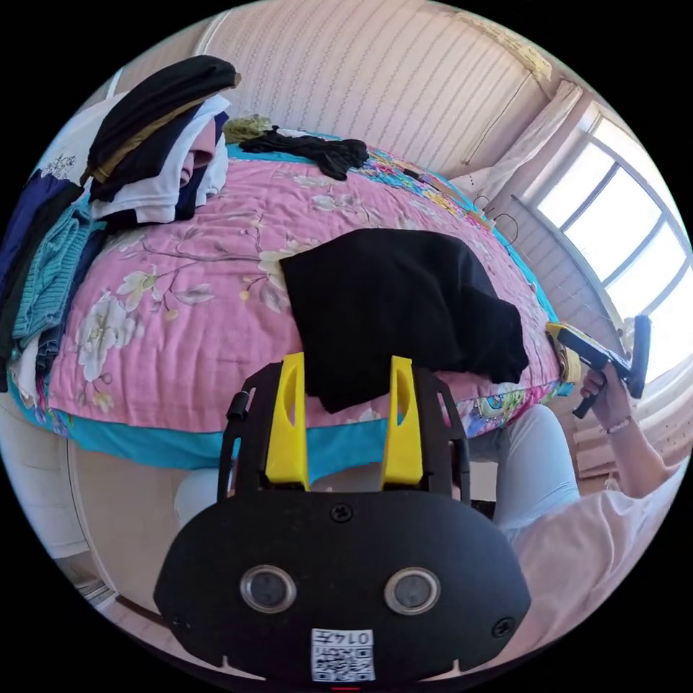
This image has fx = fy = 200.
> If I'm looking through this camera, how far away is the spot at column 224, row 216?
0.319 m
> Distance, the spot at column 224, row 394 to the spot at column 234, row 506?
0.202 m
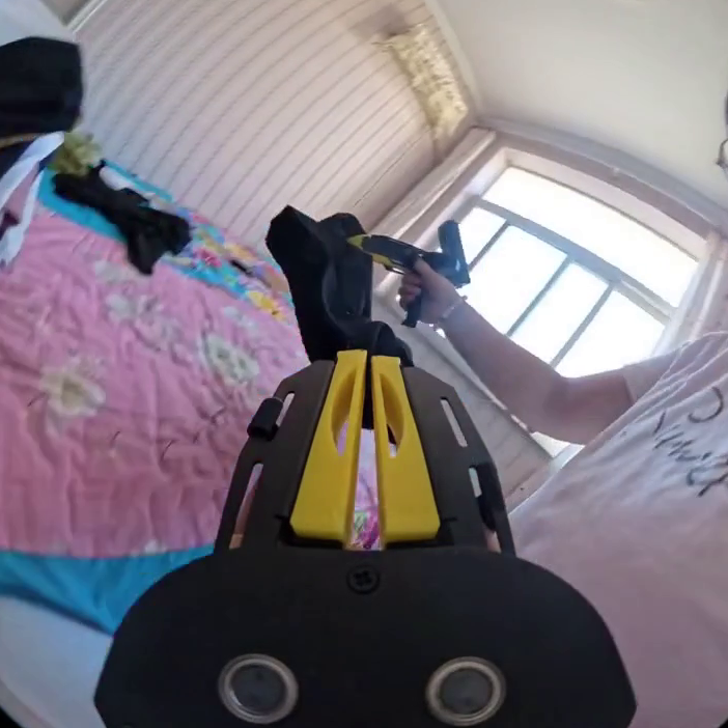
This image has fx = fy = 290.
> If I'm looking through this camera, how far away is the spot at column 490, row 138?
2.439 m
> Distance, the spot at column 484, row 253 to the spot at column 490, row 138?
1.443 m
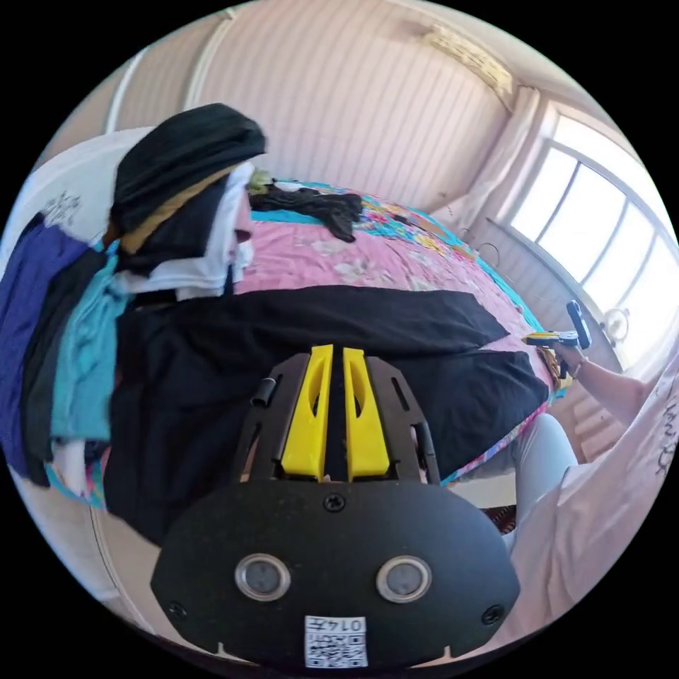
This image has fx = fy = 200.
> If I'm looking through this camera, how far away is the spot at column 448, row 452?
0.331 m
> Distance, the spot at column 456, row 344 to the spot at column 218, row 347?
0.555 m
